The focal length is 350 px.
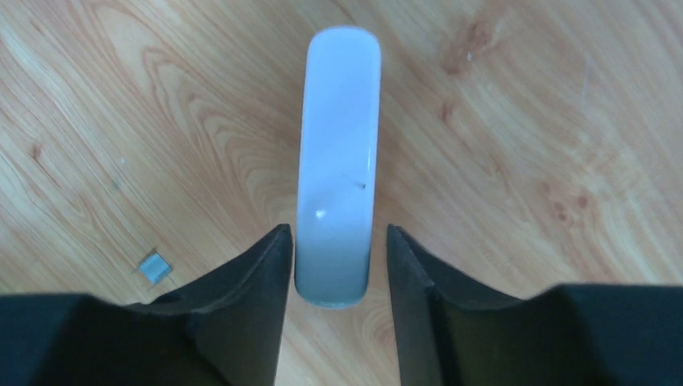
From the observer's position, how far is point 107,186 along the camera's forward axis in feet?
0.584

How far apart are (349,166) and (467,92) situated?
0.077 meters

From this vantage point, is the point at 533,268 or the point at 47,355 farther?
the point at 533,268

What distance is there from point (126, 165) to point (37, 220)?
0.200ft

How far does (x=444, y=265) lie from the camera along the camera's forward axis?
0.312ft

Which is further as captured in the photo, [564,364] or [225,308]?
[225,308]

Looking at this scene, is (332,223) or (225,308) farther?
(332,223)

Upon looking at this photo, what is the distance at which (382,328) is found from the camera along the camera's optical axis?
7.09 inches

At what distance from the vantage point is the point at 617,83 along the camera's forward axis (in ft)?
0.508

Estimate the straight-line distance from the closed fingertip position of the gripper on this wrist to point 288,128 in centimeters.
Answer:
5.5

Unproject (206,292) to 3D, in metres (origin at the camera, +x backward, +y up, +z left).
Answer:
(-0.077, -0.023, 0.029)

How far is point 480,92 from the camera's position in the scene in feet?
0.522

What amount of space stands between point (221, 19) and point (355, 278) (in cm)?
13.3

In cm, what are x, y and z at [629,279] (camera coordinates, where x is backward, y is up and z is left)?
(-16.8, -4.3, -14.3)

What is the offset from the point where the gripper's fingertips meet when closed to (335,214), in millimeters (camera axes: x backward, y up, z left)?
(26, 10, -5)

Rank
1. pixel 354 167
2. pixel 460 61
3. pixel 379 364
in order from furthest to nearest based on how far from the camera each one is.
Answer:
pixel 379 364, pixel 460 61, pixel 354 167

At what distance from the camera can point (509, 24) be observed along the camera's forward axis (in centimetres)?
15.4

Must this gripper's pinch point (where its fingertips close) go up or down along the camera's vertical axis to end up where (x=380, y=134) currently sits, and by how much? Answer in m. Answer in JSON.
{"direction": "up", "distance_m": 0.045}

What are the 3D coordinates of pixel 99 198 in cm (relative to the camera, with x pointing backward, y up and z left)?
(-17.9, -0.4, 12.5)

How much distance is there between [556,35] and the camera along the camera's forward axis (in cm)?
15.3

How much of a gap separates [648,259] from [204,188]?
8.69 inches

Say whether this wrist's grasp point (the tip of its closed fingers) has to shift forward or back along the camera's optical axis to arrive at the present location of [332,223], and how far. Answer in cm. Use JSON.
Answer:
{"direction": "back", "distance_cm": 2.6}

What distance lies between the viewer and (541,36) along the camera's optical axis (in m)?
0.154

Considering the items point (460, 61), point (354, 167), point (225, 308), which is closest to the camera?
point (225, 308)

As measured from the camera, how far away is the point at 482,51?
0.513ft

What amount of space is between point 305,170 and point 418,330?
6.6cm

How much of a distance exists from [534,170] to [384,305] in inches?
3.88
